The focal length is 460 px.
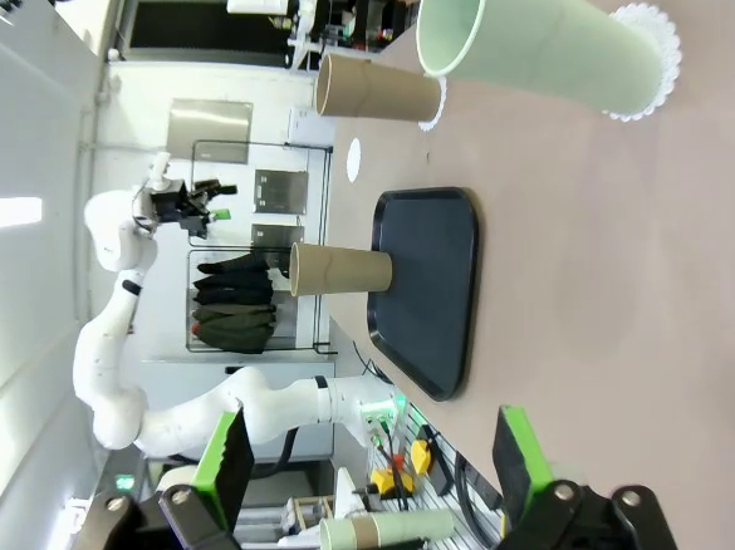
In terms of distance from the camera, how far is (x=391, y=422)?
103.0 cm

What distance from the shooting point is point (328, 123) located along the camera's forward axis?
167.73 inches

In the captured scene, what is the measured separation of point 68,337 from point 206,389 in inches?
55.89

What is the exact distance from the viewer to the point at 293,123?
4.185 metres

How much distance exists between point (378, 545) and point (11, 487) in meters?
2.749

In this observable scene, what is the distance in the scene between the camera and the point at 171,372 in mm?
3991

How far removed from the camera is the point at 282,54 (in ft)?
13.825

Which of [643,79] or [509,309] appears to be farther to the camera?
[509,309]

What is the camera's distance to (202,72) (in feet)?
12.917

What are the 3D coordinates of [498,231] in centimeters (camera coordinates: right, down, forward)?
(13.6, -4.6, 46.3)

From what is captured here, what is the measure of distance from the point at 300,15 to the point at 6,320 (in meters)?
2.807

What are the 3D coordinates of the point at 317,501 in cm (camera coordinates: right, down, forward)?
(-41.7, 189.0, 347.4)

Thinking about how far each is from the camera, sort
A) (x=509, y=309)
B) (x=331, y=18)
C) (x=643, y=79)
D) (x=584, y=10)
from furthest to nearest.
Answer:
(x=331, y=18)
(x=509, y=309)
(x=643, y=79)
(x=584, y=10)

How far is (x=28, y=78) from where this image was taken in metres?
2.152

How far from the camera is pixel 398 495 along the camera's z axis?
37.27 inches

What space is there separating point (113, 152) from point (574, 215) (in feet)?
14.573

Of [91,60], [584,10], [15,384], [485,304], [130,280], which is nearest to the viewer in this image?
[584,10]

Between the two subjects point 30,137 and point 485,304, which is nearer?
point 485,304

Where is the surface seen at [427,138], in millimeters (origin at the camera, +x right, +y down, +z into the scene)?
(86, -195, 628)

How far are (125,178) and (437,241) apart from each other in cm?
414.0

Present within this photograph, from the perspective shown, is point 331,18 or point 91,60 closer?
point 331,18

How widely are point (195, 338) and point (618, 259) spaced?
4388mm

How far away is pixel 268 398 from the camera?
37.43 inches
